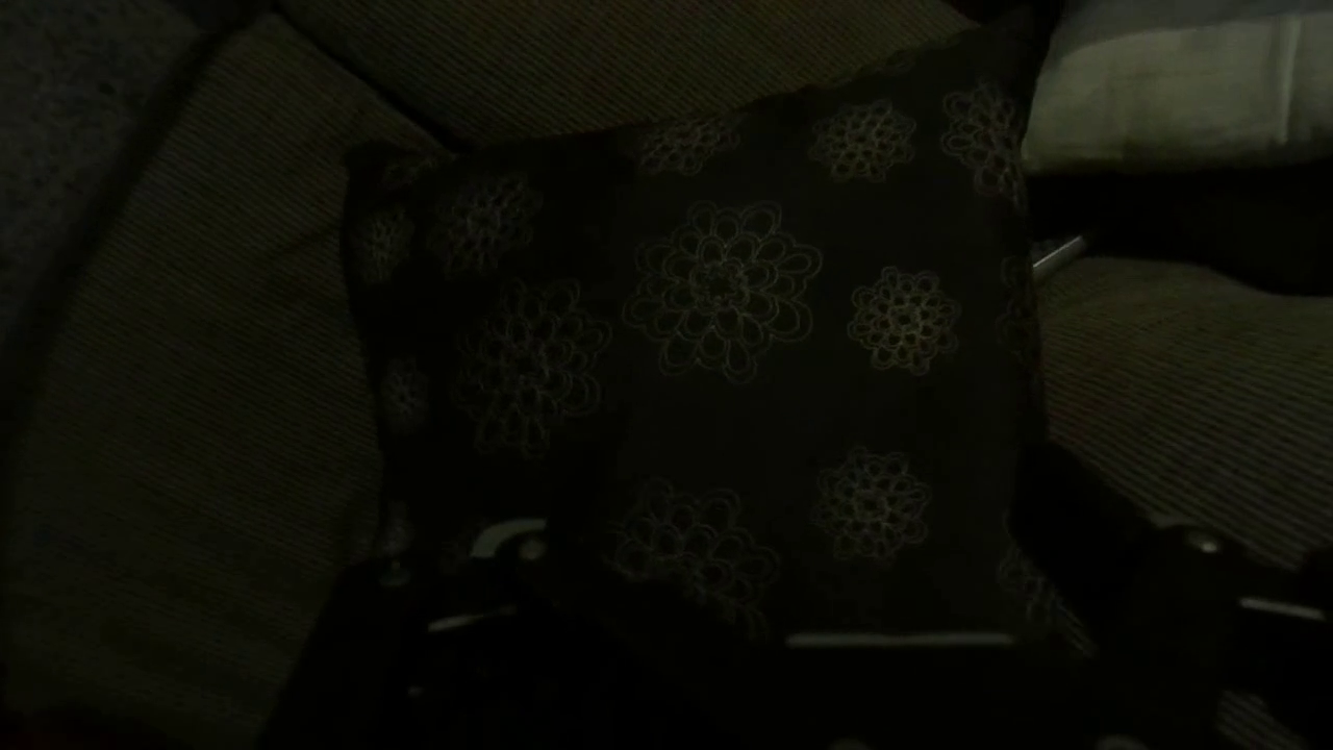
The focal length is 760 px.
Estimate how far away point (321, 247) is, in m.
0.53
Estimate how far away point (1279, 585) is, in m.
0.11
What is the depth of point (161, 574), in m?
0.55
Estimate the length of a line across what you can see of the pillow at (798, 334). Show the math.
Actual size ~ 37.8 cm
Endpoints: (368, 356), (1035, 323)
Apparent size = sqrt((1035 - 368)**2 + (356 - 323)**2) = 668 px
